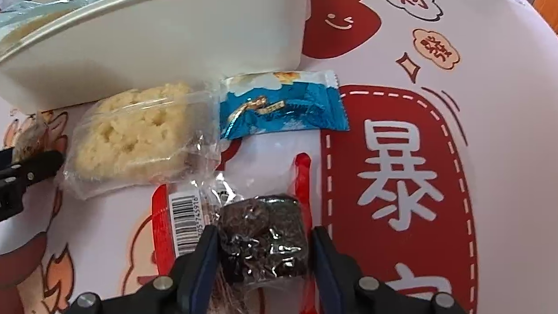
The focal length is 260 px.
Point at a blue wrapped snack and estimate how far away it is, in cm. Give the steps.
Position in the image: (283, 108)
Edge pixels: (219, 108), (341, 98)
Size in the image = √((341 - 219)² + (108 - 98)²) = 122 px
True size ≈ 7.2 cm
Depth = focal length · true size / size in the image = 260 · 7.2 / 122 = 15.3 cm
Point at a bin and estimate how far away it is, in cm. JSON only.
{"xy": [160, 39], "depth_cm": 13.2}
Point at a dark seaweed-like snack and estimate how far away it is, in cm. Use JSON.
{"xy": [264, 240], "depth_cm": 10.7}
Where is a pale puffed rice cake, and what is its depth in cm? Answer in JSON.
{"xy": [134, 136], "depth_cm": 13.2}
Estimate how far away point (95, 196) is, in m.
0.15
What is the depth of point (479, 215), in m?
0.12
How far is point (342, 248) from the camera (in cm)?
12.4
